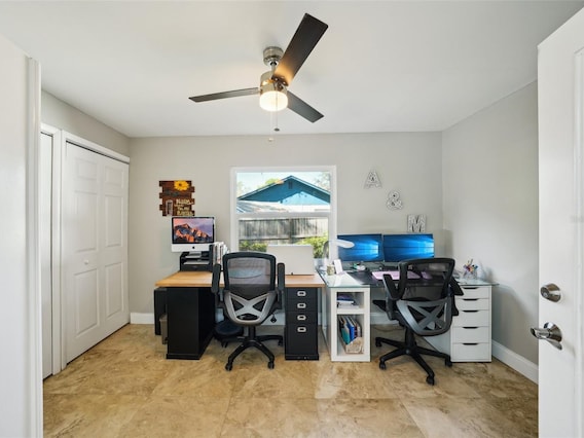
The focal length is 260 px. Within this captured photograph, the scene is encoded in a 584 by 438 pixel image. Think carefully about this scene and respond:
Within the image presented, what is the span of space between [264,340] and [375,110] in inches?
101

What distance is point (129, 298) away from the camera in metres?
3.12

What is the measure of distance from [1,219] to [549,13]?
8.60ft

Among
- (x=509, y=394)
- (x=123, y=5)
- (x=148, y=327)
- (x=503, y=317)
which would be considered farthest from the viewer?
(x=148, y=327)

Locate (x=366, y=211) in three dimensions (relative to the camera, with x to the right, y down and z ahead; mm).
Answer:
(918, -97, 3261)

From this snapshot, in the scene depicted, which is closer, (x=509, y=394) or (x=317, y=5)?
(x=317, y=5)

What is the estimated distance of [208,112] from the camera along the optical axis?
2.51m

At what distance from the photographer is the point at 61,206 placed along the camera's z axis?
2200mm

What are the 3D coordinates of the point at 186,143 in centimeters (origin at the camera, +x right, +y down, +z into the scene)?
(-134, -96, 318)

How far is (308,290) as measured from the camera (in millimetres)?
2410

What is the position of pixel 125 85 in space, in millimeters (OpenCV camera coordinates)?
(-1332, -1065, 1977)

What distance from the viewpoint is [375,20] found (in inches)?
56.3

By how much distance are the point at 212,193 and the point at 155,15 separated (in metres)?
2.04

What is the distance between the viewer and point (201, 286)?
2306mm

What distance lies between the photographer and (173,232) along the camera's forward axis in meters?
2.96

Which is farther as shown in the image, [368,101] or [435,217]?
[435,217]

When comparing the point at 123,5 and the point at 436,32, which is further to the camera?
the point at 436,32

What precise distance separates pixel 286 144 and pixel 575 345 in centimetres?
291

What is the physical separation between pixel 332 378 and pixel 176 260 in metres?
2.22

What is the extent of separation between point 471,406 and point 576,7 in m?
2.48

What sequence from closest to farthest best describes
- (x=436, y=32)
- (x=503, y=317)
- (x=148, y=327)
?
1. (x=436, y=32)
2. (x=503, y=317)
3. (x=148, y=327)

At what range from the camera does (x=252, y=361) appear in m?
2.37

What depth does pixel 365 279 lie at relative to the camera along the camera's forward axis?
8.65ft
